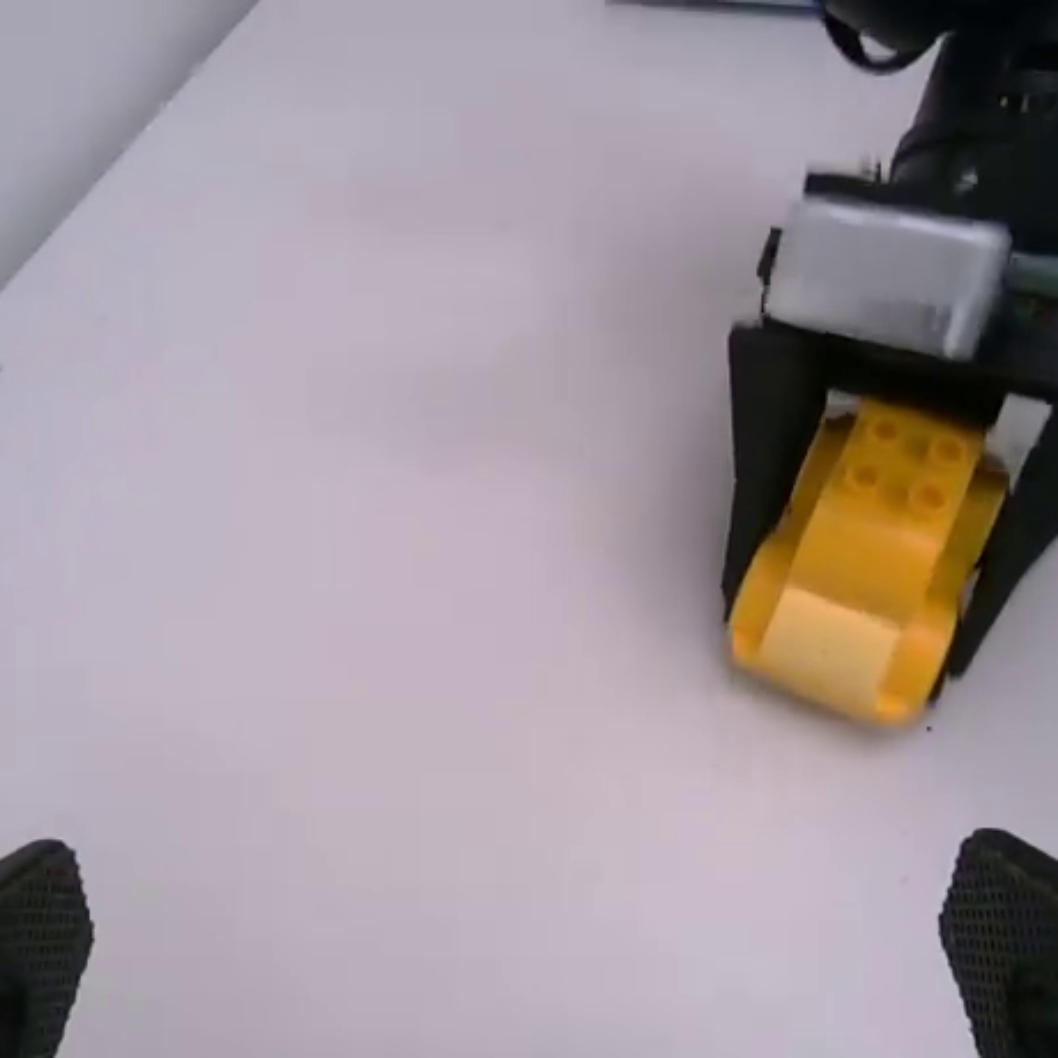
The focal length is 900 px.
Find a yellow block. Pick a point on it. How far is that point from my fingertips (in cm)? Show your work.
Where the fingertips would meet: at (518, 886), depth ~ 9.5 cm
Yellow block: at (849, 603), depth ~ 23.2 cm
Ahead = object depth - fingertip depth = 23.2 - 9.5 = 13.7 cm
Right of the fingertips ~ 8.6 cm
Down from the fingertips ~ -2.3 cm
Distance = sqrt(ahead**2 + right**2 + down**2) = sqrt(13.7**2 + 8.6**2 + (-2.3)**2) = 16.3 cm
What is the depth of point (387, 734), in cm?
27.1
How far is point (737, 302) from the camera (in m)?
0.353
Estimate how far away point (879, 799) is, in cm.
24.7
